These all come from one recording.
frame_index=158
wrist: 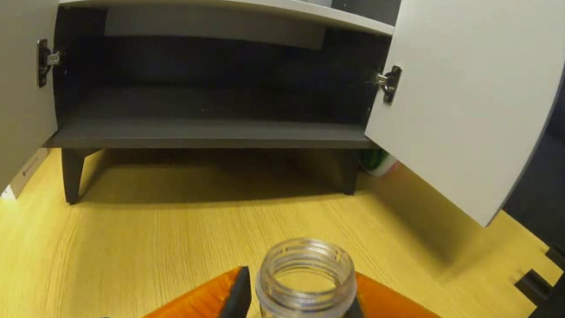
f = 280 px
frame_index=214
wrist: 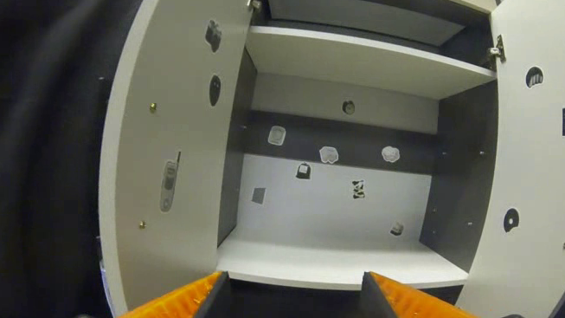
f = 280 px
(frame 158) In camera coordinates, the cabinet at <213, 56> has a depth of 49.1 centimeters.
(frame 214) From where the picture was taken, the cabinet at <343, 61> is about 50.0 centimeters away.
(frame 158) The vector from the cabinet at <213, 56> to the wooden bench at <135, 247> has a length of 40.2 centimeters.
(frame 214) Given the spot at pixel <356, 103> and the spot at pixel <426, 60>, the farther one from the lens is the spot at pixel <356, 103>.
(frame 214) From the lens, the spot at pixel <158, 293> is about 20.3 centimeters away.
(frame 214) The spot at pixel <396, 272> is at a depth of 42.9 centimeters.
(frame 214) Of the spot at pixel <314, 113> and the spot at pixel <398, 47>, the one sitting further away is the spot at pixel <314, 113>.
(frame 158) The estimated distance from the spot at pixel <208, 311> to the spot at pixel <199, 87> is 46.8 centimeters.
